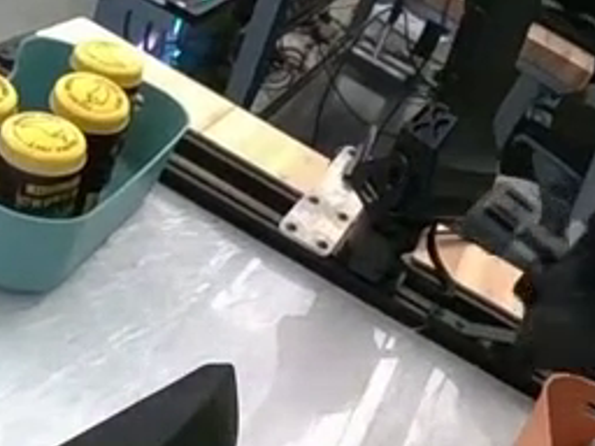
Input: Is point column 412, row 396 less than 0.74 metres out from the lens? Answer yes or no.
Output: Yes
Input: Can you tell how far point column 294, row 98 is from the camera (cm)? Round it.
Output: 216 centimetres
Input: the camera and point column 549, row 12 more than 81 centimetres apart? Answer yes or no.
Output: Yes
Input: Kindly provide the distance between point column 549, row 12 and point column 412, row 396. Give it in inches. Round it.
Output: 48 inches
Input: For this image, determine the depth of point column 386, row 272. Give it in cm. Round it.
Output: 64 centimetres
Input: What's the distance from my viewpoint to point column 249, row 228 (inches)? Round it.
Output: 26 inches
